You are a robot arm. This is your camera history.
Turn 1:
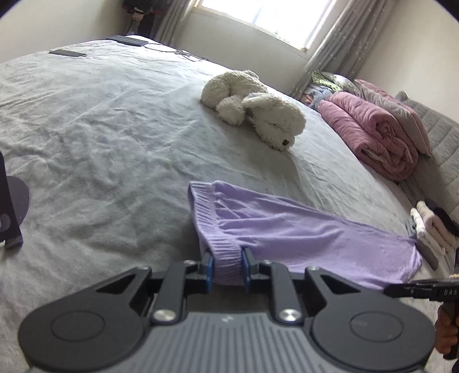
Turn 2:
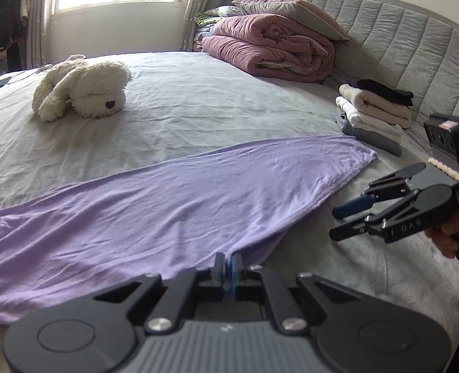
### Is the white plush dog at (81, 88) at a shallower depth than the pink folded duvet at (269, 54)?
yes

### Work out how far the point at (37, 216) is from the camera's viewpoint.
~168 millimeters

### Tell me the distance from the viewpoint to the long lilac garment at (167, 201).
~233 millimeters

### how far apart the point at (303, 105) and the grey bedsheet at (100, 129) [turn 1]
~1392 millimeters

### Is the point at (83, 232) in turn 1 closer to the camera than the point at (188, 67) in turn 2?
yes

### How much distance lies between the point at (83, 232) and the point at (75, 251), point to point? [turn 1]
~20 millimeters

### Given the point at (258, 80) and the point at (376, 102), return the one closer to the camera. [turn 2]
the point at (376, 102)

